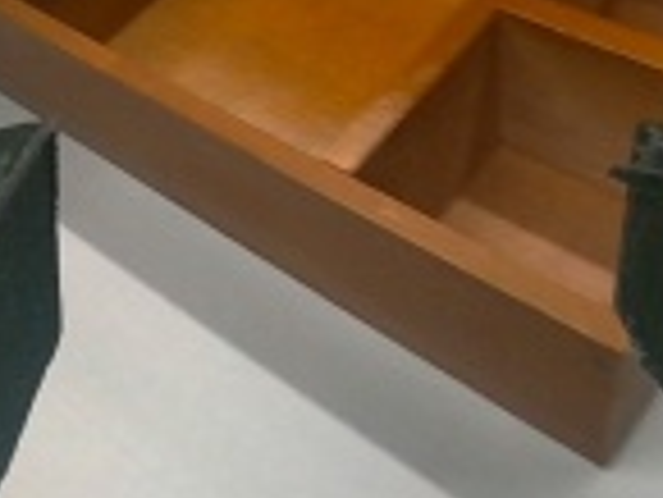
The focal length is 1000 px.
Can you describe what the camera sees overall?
A brown, wooden-looking tray or box with open compartments runs diagonally across the view above a pale surface, casting a grey shadow on it. Dark gripper fingers show at the left and right edges. No loose objects can be made out in the visible parts of the compartments.
What is the distance between the camera and the box wall at (244,194)?
22.9cm
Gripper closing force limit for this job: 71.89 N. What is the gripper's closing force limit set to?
The closing force limit is 71.89 N.
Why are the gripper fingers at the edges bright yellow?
They aren't yellow; the gripper fingers are a dark, nearly black colour.
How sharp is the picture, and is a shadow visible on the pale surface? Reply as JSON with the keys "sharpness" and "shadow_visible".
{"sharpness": "soft and slightly blurry", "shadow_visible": true}
